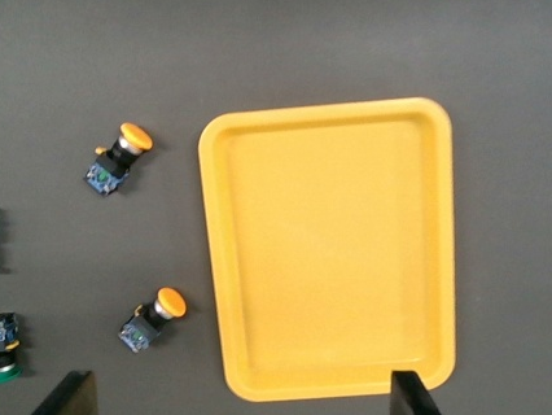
How far is point (385, 136) from where the picture was taken, in millimetres? A rough figure will do.
=> 556 mm
Give the depth of point (372, 239) relative to the camera. Use millimetres. A rough figure will do.
=> 577 mm
What's the range from the camera to point (305, 138), in millimetres? A rough figure will do.
=> 558 mm
